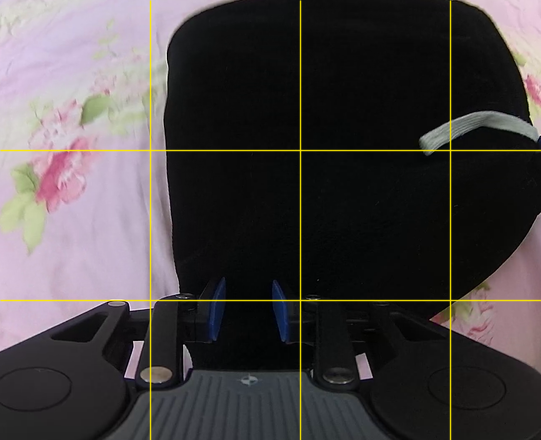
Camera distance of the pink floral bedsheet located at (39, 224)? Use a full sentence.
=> The camera sees the pink floral bedsheet located at (39, 224) at a depth of 7.8 inches.
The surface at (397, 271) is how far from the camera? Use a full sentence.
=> The image puts the surface at (397, 271) at a depth of 6.4 inches.
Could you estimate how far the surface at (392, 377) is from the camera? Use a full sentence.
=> The surface at (392, 377) lies at roughly 2.3 inches from the camera.
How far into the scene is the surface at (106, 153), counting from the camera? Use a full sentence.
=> From the lens, the surface at (106, 153) is about 8.8 inches away.
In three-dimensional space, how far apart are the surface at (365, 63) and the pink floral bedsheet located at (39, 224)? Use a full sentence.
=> In the real scene, the surface at (365, 63) and the pink floral bedsheet located at (39, 224) are separated by 11.0 inches, point to point.
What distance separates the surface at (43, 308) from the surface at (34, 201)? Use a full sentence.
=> The surface at (34, 201) lies at a distance from the surface at (43, 308) of about 3.8 inches.
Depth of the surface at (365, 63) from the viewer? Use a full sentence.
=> In camera coordinates, the surface at (365, 63) has a depth of 7.6 inches.
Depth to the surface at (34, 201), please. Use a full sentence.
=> The camera's distance to the surface at (34, 201) comes out to 8.1 inches.
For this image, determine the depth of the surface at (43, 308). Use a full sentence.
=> The camera sees the surface at (43, 308) at a depth of 6.7 inches.
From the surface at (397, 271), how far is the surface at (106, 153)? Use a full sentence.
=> The direct distance between the surface at (397, 271) and the surface at (106, 153) works out to 9.0 inches.
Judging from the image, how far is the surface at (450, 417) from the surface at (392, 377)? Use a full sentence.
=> The surface at (450, 417) and the surface at (392, 377) sit about 0.7 inches from each other.
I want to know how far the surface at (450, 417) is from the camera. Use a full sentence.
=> The distance from the camera to the surface at (450, 417) is 1.8 inches.
